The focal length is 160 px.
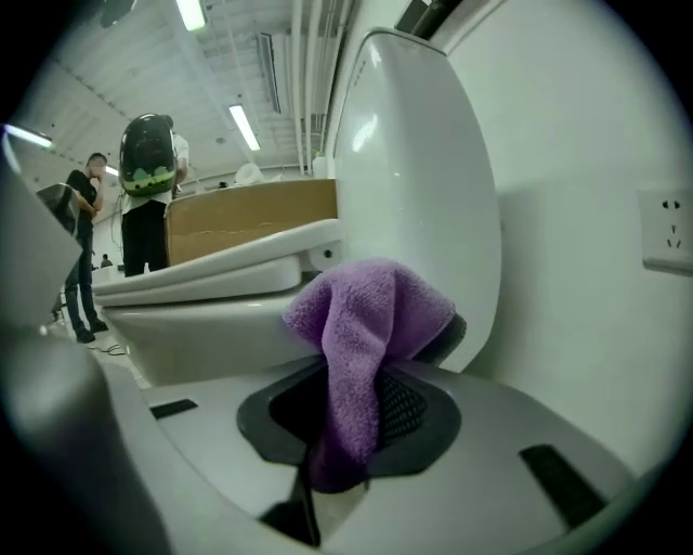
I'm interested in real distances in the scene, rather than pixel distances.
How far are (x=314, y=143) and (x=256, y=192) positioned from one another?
10.561ft

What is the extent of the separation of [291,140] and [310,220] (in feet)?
11.69

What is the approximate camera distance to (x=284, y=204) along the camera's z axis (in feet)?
1.43

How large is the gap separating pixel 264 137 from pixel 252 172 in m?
3.38

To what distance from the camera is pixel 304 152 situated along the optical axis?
284.0cm

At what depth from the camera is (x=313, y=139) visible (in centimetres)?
246.2

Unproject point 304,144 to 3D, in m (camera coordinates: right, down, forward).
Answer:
(-0.857, -2.510, 2.590)

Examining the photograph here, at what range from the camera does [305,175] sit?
11.517ft

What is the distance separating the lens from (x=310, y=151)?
2.71 m

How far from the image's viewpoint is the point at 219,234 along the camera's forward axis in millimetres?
414

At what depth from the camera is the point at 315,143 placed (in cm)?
262.6

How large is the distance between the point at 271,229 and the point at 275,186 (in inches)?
4.99

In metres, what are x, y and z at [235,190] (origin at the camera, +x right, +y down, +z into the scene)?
(-0.341, -0.256, 0.399)

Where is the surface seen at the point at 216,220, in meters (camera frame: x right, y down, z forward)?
(-0.407, -0.168, 0.404)

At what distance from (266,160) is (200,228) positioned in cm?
404.0

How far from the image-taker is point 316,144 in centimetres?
267.2

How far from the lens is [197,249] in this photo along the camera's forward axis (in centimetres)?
40.4
